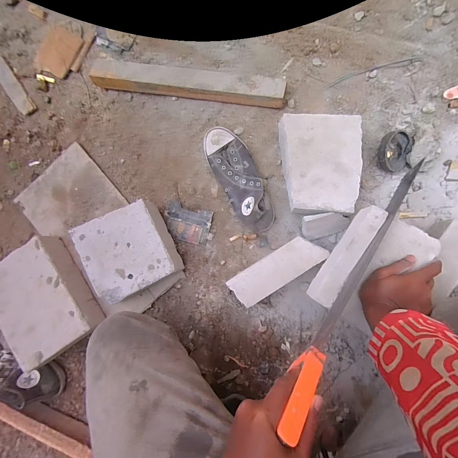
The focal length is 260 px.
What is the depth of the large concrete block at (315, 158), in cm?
57.3
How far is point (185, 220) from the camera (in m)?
0.647
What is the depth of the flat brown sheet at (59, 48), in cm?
72.8
